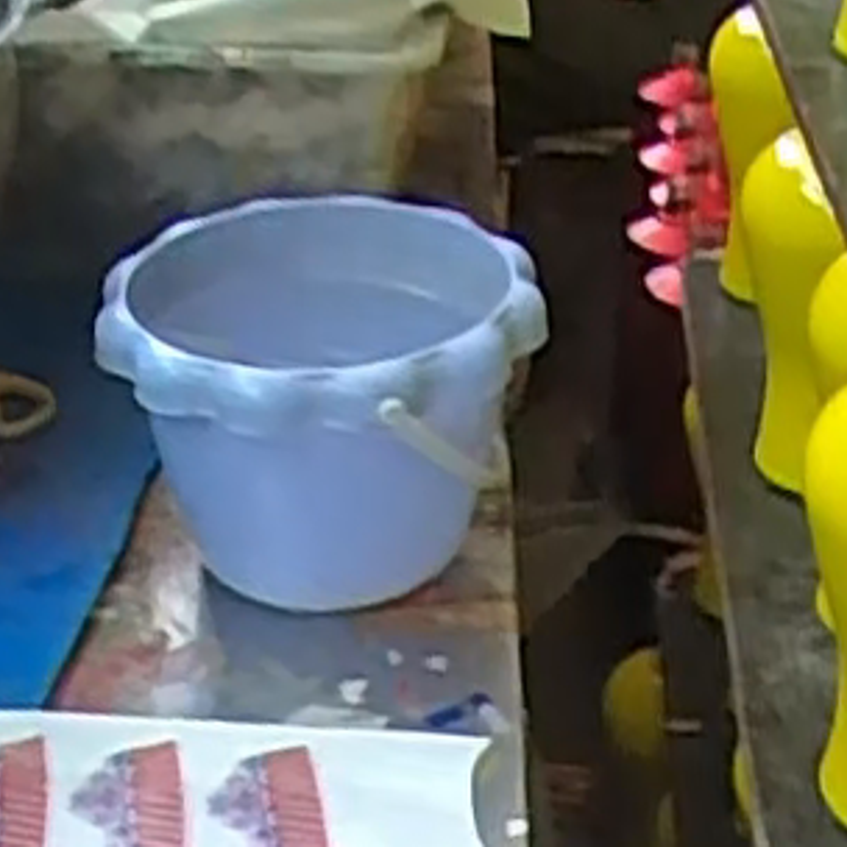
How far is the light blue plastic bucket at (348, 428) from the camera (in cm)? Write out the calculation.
Opposite edges: (94, 339), (548, 339)
Actual span ≈ 17.1 cm
Span in the image = 548 − 94 = 454 px
Focal length ≈ 1750 px
Depth = focal length × actual span ÷ span in the image = 1750 × 17.1 ÷ 454 = 65.9 cm
